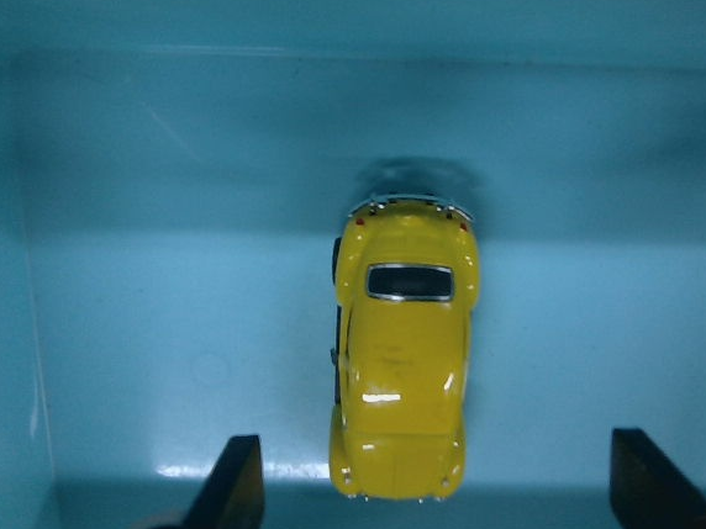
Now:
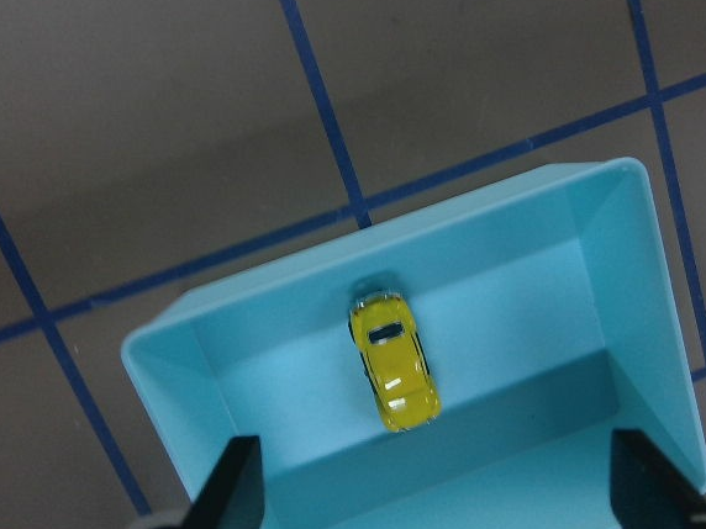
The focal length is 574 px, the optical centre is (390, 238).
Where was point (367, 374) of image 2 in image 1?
[335, 357]
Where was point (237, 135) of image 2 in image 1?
out of view
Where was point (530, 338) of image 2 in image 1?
[684, 416]
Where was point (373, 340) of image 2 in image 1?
[375, 291]
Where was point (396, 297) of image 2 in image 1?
[460, 221]
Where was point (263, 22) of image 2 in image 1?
out of view
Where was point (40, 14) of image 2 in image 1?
out of view
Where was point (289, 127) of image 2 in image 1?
out of view
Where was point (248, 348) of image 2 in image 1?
[116, 210]
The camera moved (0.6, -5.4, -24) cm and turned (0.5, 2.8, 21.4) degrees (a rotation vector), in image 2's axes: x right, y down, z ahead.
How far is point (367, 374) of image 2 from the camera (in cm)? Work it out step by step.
In image 1: (335, 357)
Lens distortion: small
With the camera's turn undone = (335, 357) rotated by (-0.5, -2.8, -21.4) degrees = (356, 380)
Disparity in x = 356 - 367 = -11 px
Pixels from centre = 356 - 390 = -34 px
Depth = (focal length · move right - pixels from centre · move ahead) / disparity = (574 · 0.6 - (-34) · (-24)) / (-11) = (344.4 - 816) / (-11) = -471.6 / (-11) = 42.9 cm
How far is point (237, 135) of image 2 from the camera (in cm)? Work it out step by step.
In image 1: out of view, so can't triangulate
Estimated depth ≈ 40.6 cm
